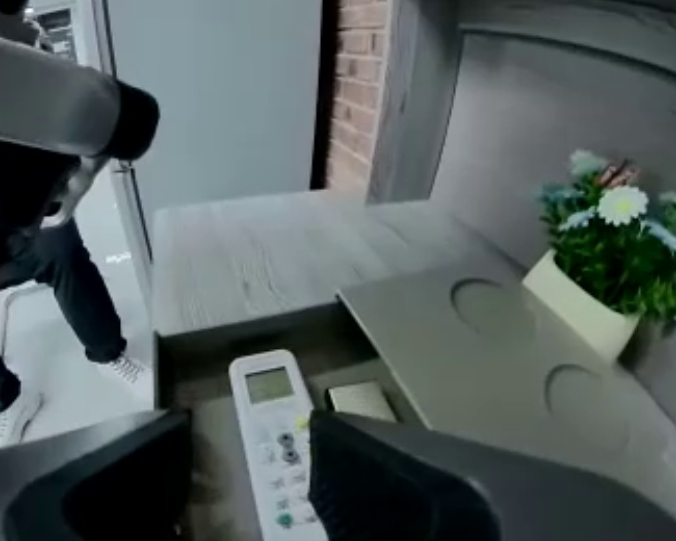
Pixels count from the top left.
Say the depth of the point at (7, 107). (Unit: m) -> 0.048 meters.
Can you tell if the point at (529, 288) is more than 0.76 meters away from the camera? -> No.
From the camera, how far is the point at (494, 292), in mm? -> 291 millimeters.
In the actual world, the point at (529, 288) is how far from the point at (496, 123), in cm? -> 23.7 centimeters.
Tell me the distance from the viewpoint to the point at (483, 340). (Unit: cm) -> 24.2 centimeters.
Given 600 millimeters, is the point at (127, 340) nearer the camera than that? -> No.
